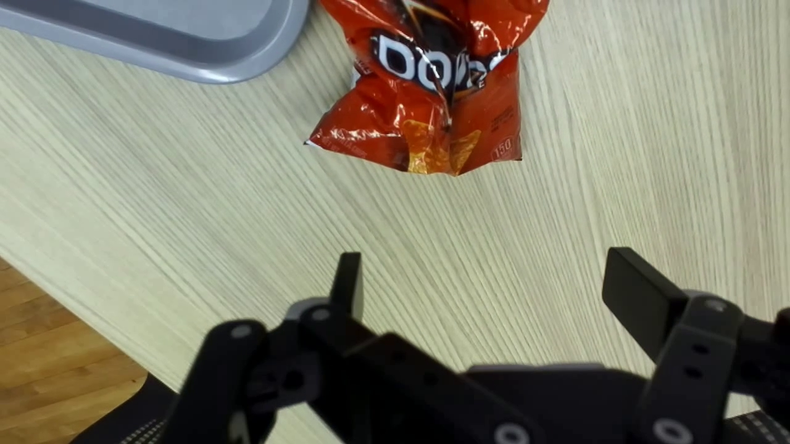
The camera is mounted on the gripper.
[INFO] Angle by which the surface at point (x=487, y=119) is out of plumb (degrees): 57 degrees
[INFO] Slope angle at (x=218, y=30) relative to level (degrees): 3 degrees
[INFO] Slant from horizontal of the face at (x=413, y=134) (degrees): 9 degrees
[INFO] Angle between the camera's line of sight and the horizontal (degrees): 56 degrees
